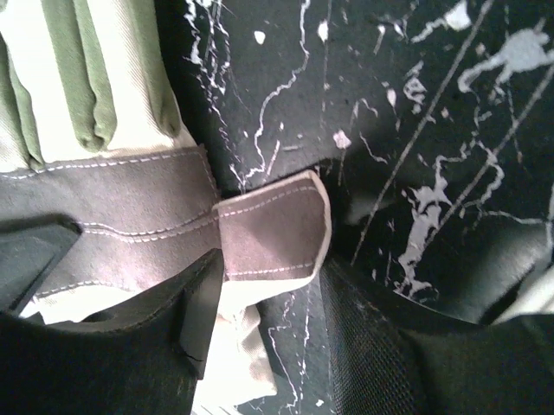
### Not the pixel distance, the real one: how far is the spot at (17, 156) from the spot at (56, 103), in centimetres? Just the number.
3.2

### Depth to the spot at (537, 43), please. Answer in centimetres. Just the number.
8.1

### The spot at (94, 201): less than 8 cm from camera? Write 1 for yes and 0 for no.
0

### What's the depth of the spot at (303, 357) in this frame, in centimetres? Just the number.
19.6

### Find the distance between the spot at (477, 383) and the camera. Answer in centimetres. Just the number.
4.0

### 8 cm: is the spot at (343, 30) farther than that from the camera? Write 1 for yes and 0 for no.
1

